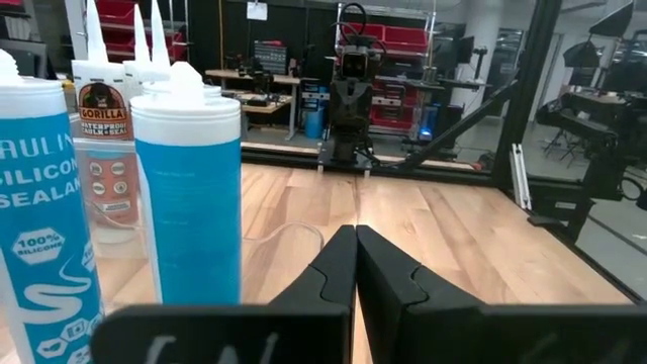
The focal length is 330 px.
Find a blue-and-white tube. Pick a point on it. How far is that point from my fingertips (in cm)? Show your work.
Where the fingertips would meet: at (356, 242), depth ≈ 11.0 cm
Blue-and-white tube: at (187, 130), depth ≈ 14.1 cm
Forward = object depth − fingertip depth = 14.1 − 11.0 = 3.1 cm
Right of the fingertips ≈ -7.0 cm
Down from the fingertips ≈ -4.3 cm
Total distance = √(forward² + right² + down²) = √(3.1² + (-7.0)² + (-4.3)²) = 8.8 cm
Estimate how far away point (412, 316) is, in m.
0.056
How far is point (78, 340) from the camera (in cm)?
21.1
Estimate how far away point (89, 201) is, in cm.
39.9
